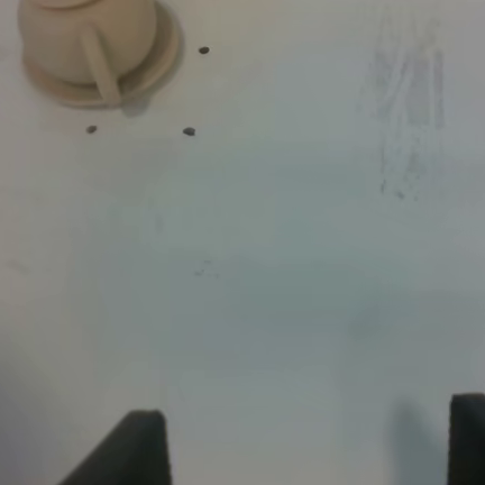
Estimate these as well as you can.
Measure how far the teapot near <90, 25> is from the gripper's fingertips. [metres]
0.357 m

